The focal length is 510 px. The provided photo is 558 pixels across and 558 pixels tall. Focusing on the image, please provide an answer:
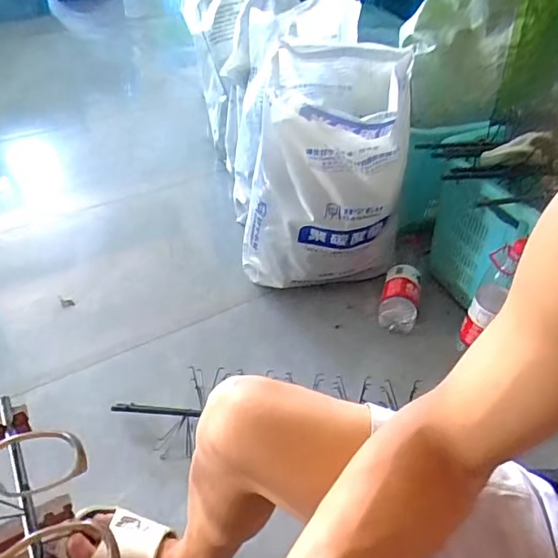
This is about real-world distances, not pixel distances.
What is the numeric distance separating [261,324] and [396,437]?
2.541 feet

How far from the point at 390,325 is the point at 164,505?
58.5cm

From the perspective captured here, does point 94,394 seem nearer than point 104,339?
Yes

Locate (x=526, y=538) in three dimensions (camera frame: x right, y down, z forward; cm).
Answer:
(20.3, 21.2, 41.6)

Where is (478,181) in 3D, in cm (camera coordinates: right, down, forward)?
(39.3, -19.3, 100.2)

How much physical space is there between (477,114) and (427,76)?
0.525 ft

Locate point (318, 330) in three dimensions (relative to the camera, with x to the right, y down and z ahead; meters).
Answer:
(0.089, 0.115, 1.138)

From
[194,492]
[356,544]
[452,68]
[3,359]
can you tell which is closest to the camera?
[356,544]

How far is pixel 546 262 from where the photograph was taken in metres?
0.324

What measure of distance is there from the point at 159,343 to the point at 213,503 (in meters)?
0.620

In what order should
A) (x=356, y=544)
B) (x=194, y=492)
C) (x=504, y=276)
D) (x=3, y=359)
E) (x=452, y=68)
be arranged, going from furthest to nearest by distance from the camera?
(x=452, y=68), (x=3, y=359), (x=504, y=276), (x=194, y=492), (x=356, y=544)

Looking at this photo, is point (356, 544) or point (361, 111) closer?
point (356, 544)

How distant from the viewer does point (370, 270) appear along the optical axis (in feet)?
4.018

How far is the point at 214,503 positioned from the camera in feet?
1.737

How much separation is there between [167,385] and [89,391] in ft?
0.510

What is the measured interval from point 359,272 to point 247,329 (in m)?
0.301

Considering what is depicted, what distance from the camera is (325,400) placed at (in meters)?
0.472

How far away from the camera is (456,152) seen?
107.4 cm

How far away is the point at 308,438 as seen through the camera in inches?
17.15

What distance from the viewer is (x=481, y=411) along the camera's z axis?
33.2 cm

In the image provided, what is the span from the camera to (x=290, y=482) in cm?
42.5

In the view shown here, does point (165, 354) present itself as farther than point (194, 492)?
Yes

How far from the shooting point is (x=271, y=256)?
115.3 centimetres
